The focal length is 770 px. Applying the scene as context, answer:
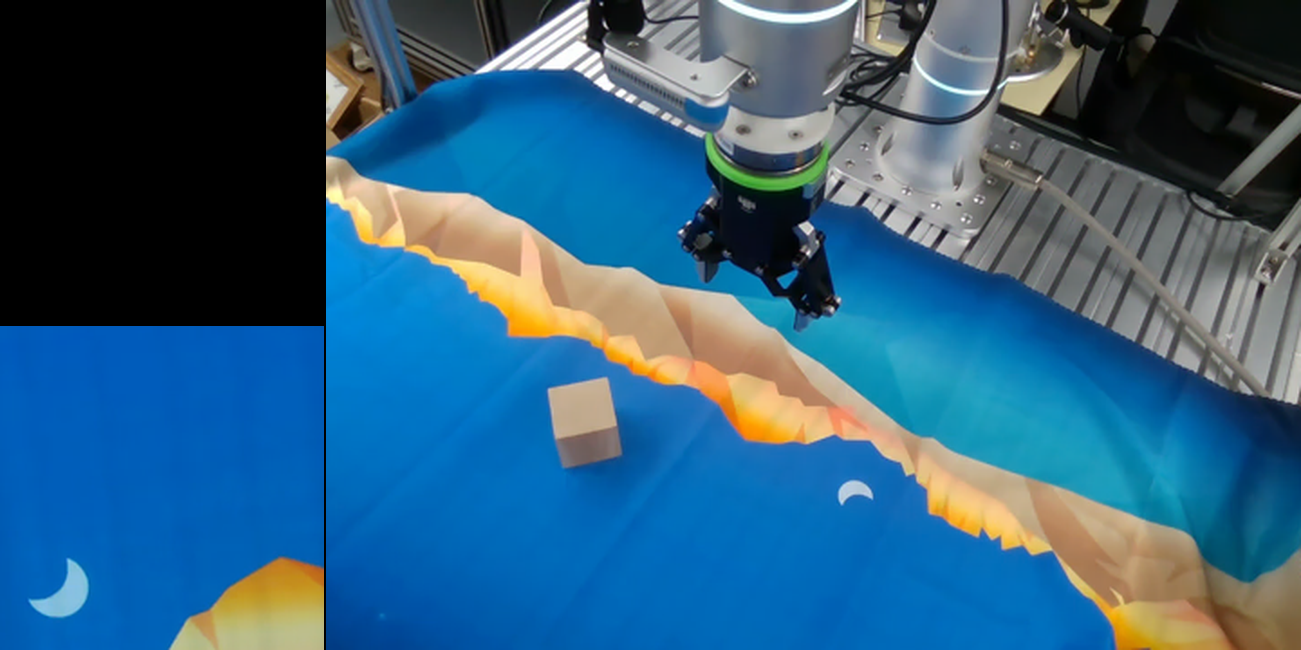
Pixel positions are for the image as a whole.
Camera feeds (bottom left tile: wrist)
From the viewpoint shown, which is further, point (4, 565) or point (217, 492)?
point (4, 565)

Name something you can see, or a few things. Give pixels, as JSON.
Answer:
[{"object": "mountain band", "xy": [316, 622]}]

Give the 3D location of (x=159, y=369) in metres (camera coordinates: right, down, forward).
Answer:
(-0.001, -0.067, 0.451)

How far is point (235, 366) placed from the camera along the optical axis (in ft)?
1.446

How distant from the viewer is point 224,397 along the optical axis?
44.3cm

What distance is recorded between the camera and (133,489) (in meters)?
0.457

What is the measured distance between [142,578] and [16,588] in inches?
2.95

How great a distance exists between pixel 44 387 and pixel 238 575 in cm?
15.4

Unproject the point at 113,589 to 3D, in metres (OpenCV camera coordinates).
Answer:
(-0.028, 0.060, 0.463)

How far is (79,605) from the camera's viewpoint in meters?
0.468

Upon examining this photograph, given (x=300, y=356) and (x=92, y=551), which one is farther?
(x=92, y=551)

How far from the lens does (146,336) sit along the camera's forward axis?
1.480 ft

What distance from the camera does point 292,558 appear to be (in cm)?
43.9

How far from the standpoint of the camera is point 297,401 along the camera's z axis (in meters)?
0.434

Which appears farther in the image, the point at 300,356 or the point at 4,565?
the point at 4,565

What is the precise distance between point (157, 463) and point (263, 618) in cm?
10.9

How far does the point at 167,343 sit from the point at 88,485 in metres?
0.094

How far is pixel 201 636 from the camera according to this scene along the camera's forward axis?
45.3 cm
